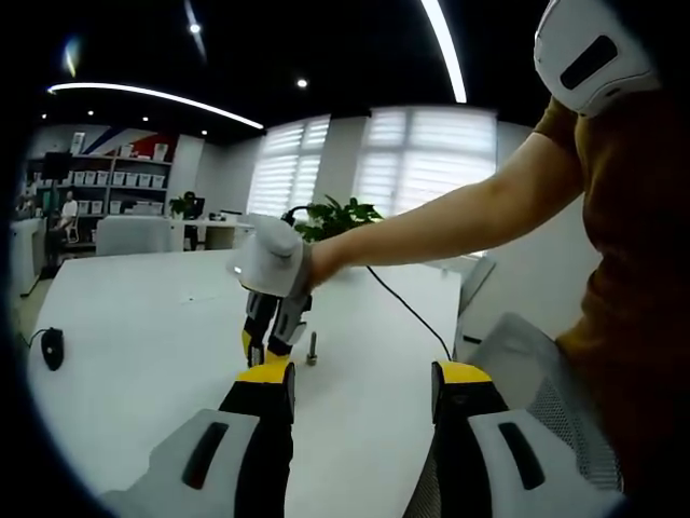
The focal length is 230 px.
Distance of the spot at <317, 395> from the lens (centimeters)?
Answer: 28.7 cm.
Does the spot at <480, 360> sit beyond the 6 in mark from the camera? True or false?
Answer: True.
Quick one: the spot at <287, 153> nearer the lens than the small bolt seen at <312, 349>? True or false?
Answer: False.
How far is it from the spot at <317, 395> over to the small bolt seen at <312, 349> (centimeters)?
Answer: 8.6 cm.
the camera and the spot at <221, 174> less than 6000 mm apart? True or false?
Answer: True.
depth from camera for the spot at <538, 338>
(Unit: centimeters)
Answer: 23.5 cm.
